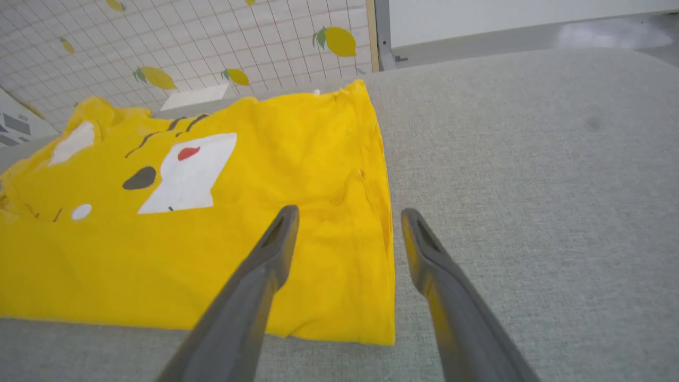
Input: Does the point at 577,364 fall at a range of less than 5.3 cm from the camera? Answer yes or no.
Output: no
Input: Does the point at 436,261 fall at a range of less than 12 cm from the camera? Answer yes or no.
Output: yes
Input: Does the point at 388,283 fall at a range of less than 20 cm from the camera? Answer yes or no.
Output: yes
Input: Does the point at 262,37 fall at a range of less than 90 cm from the camera? Answer yes or no.
Output: yes
Input: Does the point at 201,92 fall at a range of less than 200 cm from the camera? Answer yes or no.
Output: yes
